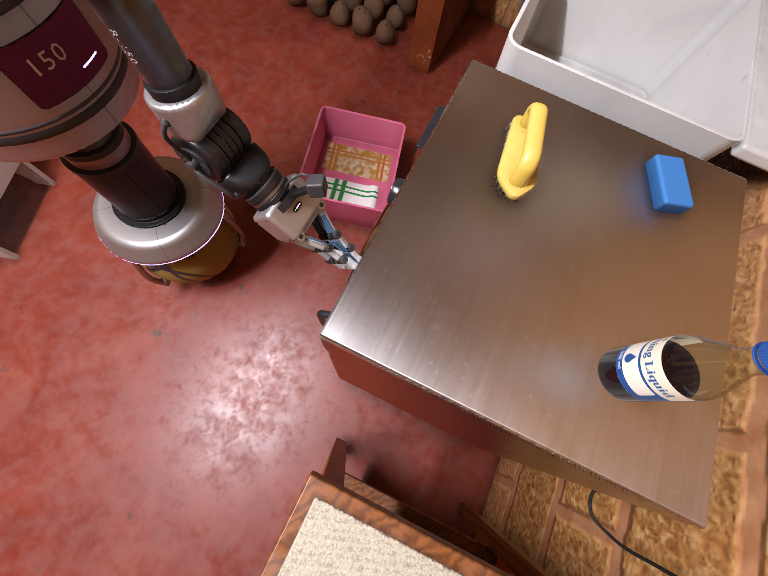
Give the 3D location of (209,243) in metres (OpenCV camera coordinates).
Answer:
(-0.565, -0.144, 1.103)

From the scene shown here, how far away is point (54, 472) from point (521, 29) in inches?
73.90

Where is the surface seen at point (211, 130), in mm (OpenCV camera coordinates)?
(-207, -189, 408)

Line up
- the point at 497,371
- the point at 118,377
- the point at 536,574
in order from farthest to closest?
the point at 118,377, the point at 536,574, the point at 497,371

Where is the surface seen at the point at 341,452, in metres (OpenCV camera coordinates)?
(-0.114, 0.440, 0.909)

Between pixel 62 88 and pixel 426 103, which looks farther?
pixel 426 103

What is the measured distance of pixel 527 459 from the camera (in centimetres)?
68.0

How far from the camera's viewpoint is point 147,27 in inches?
11.87

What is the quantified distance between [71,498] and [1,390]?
445 mm

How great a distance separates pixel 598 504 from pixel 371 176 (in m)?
1.368

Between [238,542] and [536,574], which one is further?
[238,542]

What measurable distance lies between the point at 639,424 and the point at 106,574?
1.463 meters

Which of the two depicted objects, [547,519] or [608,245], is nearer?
[608,245]

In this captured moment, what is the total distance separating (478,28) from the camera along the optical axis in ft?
6.340

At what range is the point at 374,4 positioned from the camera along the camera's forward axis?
1.774 meters

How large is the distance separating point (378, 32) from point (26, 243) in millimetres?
1817

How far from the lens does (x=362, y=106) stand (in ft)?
5.492

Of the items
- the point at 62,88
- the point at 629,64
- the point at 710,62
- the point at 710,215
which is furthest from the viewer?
the point at 629,64

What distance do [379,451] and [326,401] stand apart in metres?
0.254

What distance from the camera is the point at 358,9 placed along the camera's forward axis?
67.83 inches

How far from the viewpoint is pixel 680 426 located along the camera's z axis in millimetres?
464

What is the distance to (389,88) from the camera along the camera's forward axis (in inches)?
68.01

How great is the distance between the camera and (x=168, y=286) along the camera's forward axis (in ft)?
4.282
